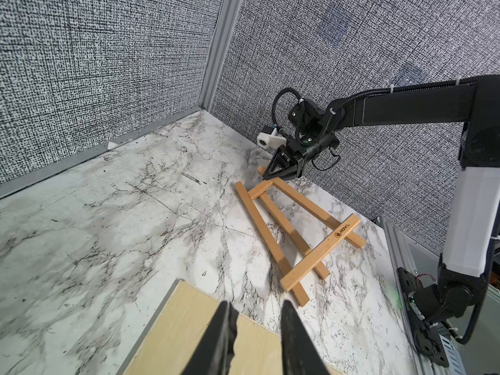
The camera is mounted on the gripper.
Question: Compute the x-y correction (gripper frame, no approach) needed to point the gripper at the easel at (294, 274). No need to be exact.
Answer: 7 cm right and 19 cm down.

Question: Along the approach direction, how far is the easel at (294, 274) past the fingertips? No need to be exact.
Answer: 19 cm.

